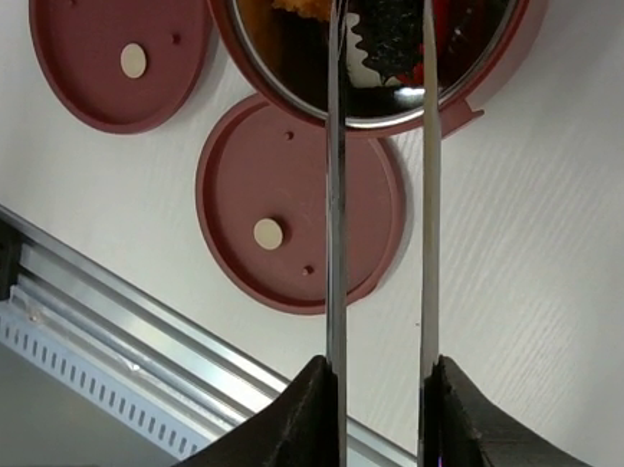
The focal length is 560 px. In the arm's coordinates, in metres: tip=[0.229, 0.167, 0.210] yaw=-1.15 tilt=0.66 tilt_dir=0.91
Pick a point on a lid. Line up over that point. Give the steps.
Lid: at (121, 25)
Where the gripper would land: (500, 234)
Error right in the picture ≈ -0.250 m
Error up in the picture ≈ 0.126 m
Picture right, in the arm's axes = (cos(yaw), sin(yaw)) = (cos(-1.15), sin(-1.15)) = (0.408, -0.913)
Picture up, in the arm's axes = (-sin(yaw), cos(yaw)) = (0.913, 0.408)
Move = error right × picture right + error up × picture up = -0.250 × (0.408, -0.913) + 0.126 × (0.913, 0.408) = (0.013, 0.280) m
New position = tip + move = (0.229, 0.167) + (0.013, 0.280) = (0.242, 0.447) m
Distance to move = √(0.013² + 0.280²) = 0.280 m
Lined up before the move (within 0.02 m)? 0.280 ≥ 0.02, so no
